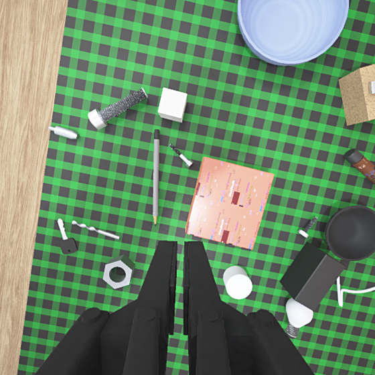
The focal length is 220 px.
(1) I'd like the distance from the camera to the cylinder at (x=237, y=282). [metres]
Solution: 0.307 metres, roughly.
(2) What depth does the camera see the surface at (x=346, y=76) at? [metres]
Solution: Around 0.289 metres.
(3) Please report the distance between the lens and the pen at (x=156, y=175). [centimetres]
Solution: Approximately 30.9 centimetres.
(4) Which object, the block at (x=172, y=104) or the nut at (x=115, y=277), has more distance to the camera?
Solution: That's the nut.
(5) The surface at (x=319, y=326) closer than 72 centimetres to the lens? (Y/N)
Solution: Y
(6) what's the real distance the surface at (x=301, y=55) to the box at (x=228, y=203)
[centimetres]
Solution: Around 21.8 centimetres, point to point.
